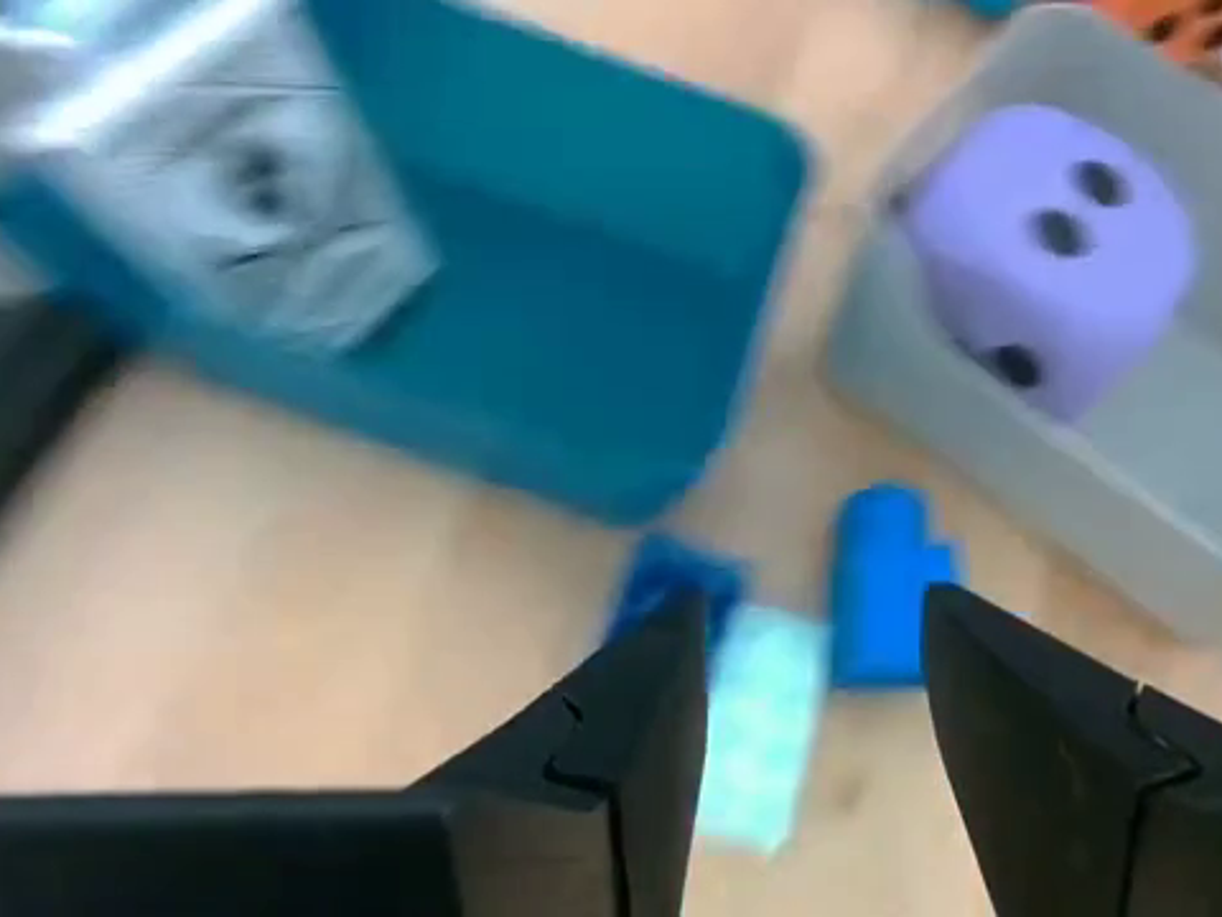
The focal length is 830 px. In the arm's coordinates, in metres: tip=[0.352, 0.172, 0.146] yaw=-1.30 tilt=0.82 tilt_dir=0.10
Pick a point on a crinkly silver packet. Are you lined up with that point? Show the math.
Crinkly silver packet: pixel (230, 166)
Going straight down, the gripper lands at: (680, 752)
Offset right in the picture ~ -0.126 m
Offset up in the picture ~ 0.126 m
Picture right, in the arm's axes = (cos(yaw), sin(yaw)) = (cos(-1.30), sin(-1.30)) = (0.267, -0.964)
Picture up, in the arm's axes = (-sin(yaw), cos(yaw)) = (0.964, 0.267)
Move = offset right * picture right + offset up * picture up = -0.126 * (0.267, -0.964) + 0.126 * (0.964, 0.267) = (0.088, 0.155) m
New position = tip + move = (0.352, 0.172) + (0.088, 0.155) = (0.440, 0.327) m
Distance to move = sqrt(0.088**2 + 0.155**2) = 0.178 m
Lined up (within 0.02 m)? 0.178 >= 0.02, so no
